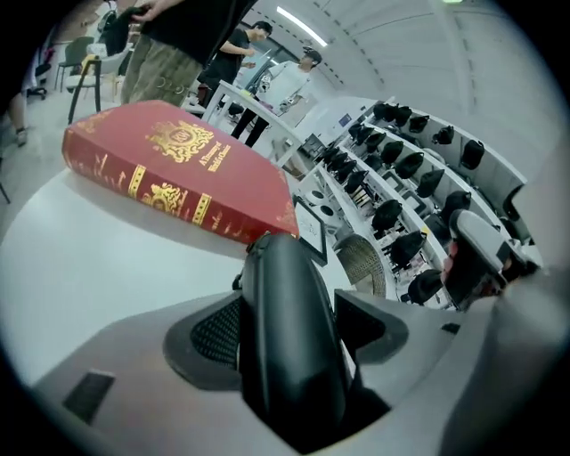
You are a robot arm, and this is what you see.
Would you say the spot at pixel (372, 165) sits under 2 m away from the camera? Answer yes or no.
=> Yes.
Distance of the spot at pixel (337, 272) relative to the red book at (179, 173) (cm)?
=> 31.1 cm.
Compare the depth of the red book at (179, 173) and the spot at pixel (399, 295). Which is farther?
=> The spot at pixel (399, 295).
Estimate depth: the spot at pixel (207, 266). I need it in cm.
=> 10.6 cm.
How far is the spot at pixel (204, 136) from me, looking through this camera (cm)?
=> 14.7 cm.
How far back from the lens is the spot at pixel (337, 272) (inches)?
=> 10.9 in.
